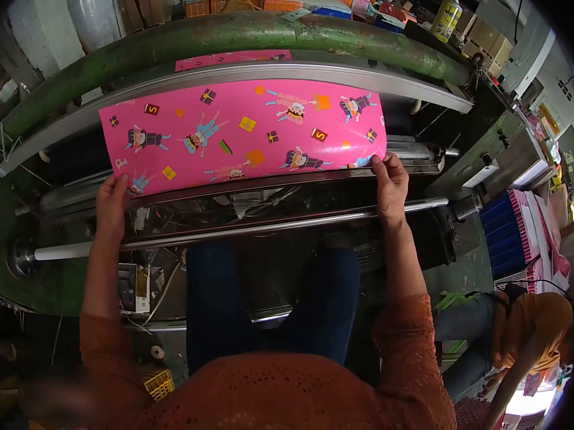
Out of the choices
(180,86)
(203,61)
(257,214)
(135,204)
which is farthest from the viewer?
(257,214)

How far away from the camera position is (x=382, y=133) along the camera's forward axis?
0.329 meters

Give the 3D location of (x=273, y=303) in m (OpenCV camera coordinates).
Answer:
(-0.054, 0.389, 0.919)

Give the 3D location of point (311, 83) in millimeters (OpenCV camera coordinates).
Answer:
(39, -199, 289)

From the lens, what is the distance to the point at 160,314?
2.771ft

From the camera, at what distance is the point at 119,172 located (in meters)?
0.290

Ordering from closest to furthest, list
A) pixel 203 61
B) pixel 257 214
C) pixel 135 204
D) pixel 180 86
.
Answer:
pixel 180 86 → pixel 135 204 → pixel 203 61 → pixel 257 214

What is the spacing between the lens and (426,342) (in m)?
0.247

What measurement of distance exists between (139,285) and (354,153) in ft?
3.271

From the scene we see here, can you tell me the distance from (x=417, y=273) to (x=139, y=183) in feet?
1.640

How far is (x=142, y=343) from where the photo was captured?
791mm

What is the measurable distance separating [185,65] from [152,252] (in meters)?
0.840

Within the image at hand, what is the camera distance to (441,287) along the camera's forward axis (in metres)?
1.217

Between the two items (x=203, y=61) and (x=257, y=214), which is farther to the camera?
(x=257, y=214)

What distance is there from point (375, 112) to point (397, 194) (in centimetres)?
14.3

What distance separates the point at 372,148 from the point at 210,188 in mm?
301

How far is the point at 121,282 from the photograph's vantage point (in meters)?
0.712

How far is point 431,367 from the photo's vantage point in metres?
0.190

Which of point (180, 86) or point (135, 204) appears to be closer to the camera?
point (180, 86)

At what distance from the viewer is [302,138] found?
315 millimetres

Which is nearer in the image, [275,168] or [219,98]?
[219,98]

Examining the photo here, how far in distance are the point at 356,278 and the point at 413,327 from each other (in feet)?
0.828

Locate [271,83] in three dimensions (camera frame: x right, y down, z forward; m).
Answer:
(-0.020, -0.191, 0.278)
